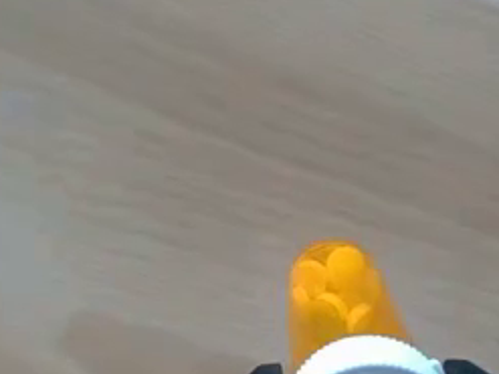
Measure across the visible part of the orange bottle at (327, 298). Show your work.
Real size ~ 2.3 cm
Edges: (288, 309), (384, 284)
Size in the image = sqrt((384 - 288)**2 + (309 - 284)**2) = 99 px
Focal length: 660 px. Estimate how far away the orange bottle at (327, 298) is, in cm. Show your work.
Distance from the camera = focal length * real size / size in the image = 660 * 2.3 / 99 = 15.3 cm
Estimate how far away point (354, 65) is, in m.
0.178
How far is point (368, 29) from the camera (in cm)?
17.7
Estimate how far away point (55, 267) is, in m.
0.181
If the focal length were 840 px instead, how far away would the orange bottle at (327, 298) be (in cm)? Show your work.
Distance from the camera = focal length * real size / size in the image = 840 * 2.3 / 99 = 19.5 cm
